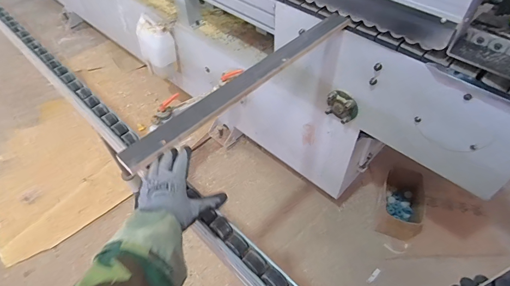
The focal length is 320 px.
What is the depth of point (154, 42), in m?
1.534
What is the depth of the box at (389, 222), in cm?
147.2
